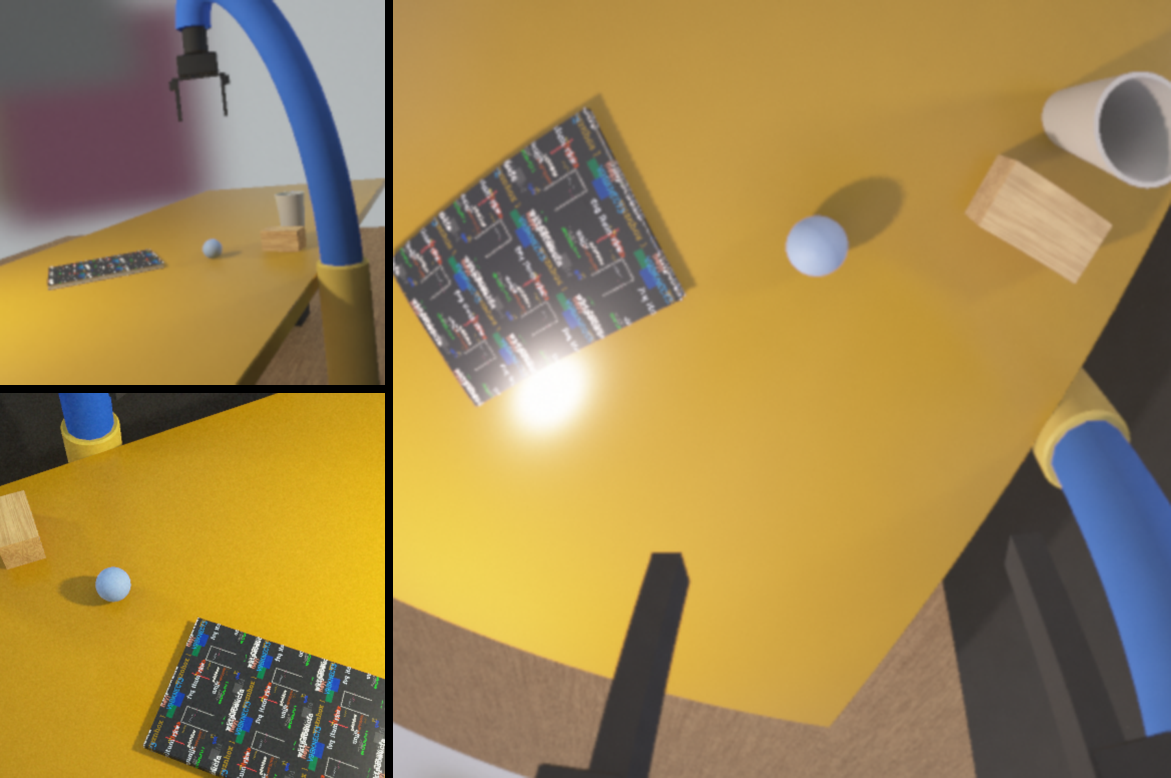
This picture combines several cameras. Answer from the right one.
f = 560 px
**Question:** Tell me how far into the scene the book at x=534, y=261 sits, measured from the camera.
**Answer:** Approx. 0.381 m

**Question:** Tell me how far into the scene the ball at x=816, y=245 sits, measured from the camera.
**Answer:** Approx. 0.355 m

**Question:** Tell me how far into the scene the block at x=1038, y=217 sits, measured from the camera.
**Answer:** Approx. 0.339 m

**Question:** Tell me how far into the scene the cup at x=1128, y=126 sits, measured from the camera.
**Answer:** Approx. 0.300 m

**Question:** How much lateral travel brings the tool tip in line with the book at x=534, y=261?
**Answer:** Left by 0.236 m

